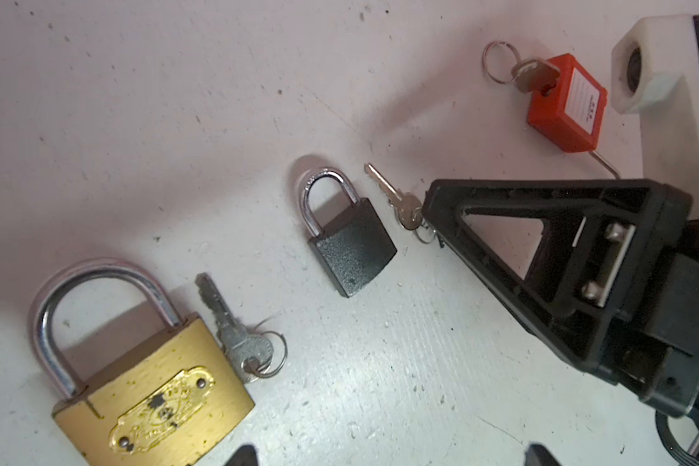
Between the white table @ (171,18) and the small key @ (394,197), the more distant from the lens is the small key.
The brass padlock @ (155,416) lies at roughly 0.139m from the camera.
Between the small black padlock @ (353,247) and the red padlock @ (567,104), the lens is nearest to the small black padlock.
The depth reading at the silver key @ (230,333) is 0.167m.
